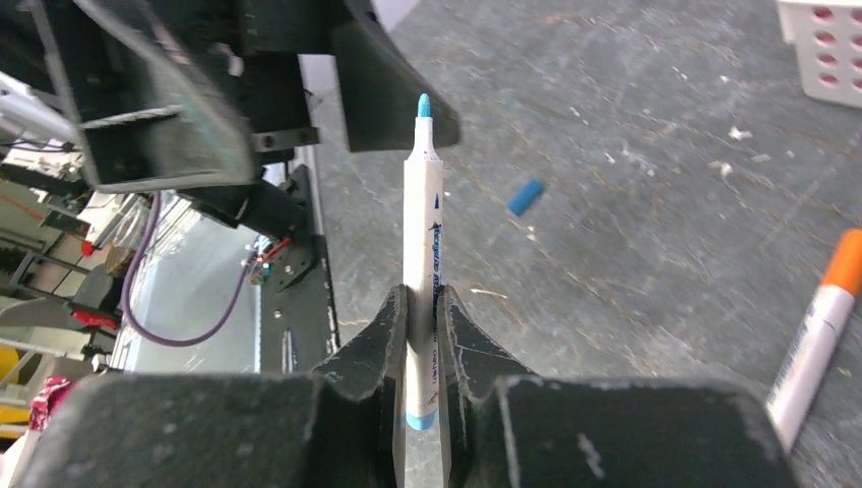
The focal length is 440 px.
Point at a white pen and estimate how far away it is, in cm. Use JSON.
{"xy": [423, 165], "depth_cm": 13.7}
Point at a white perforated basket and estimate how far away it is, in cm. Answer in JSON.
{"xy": [821, 25], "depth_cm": 19.9}
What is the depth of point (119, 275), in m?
1.738
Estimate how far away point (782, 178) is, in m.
0.240
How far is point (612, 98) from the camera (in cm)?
33.7
